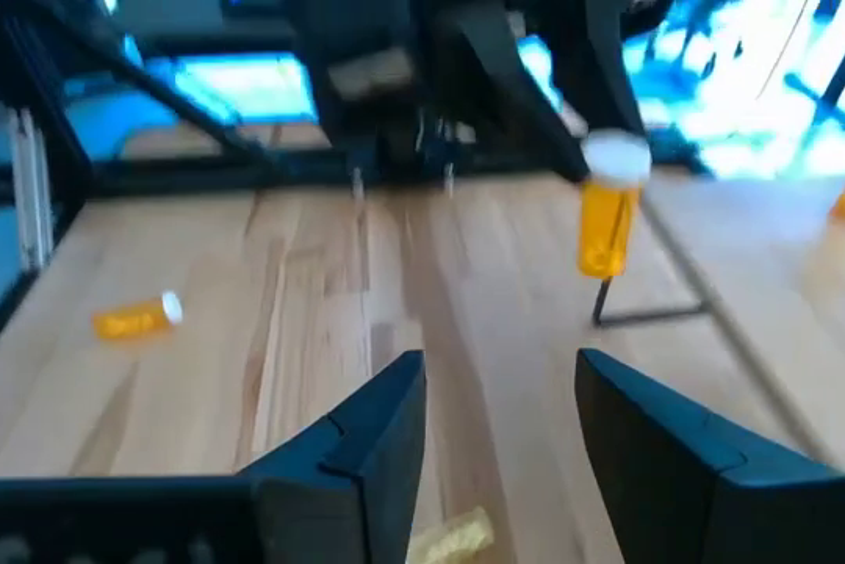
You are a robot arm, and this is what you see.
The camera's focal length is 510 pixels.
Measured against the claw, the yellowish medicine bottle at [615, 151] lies right.
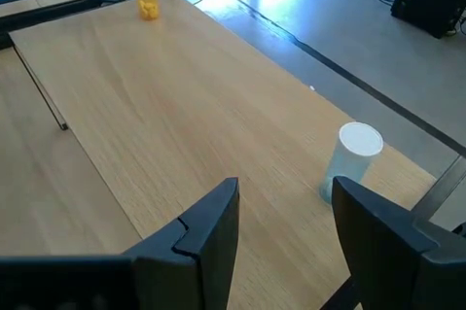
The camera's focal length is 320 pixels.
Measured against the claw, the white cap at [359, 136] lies right.
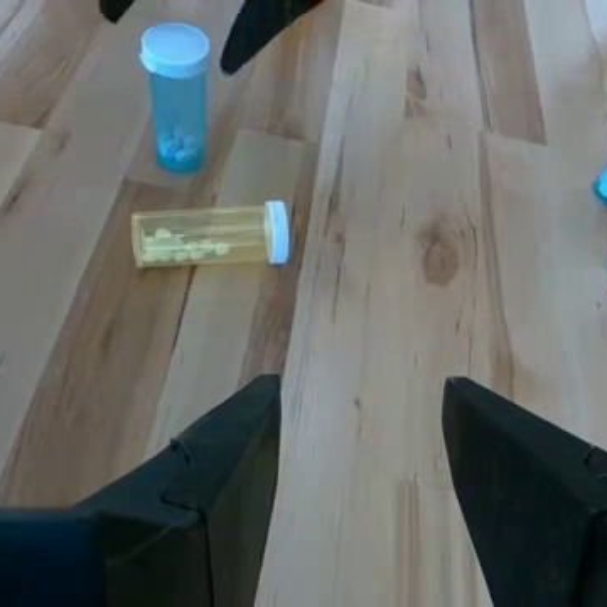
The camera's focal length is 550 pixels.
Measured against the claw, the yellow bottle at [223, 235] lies left.
